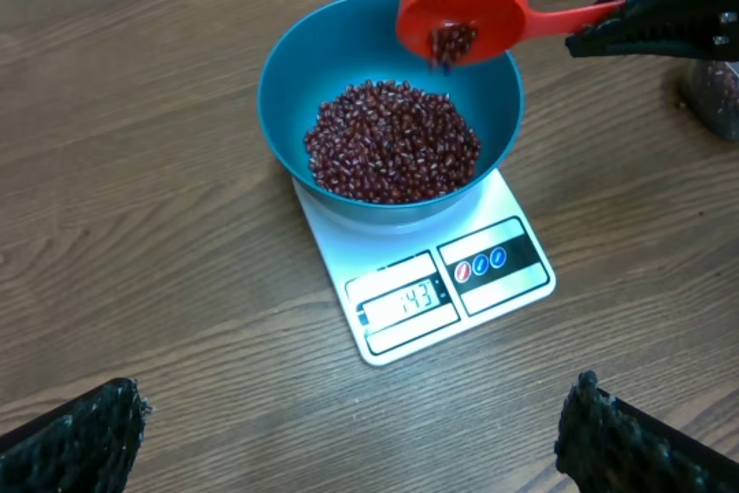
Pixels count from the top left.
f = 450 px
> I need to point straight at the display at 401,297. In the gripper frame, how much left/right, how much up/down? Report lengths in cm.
Right: 3.1 centimeters and down: 10.0 centimeters
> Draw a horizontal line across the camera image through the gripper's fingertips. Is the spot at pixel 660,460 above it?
No
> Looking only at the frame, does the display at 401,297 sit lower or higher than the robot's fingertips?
Higher
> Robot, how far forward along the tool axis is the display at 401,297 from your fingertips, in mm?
Approximately 199 millimeters
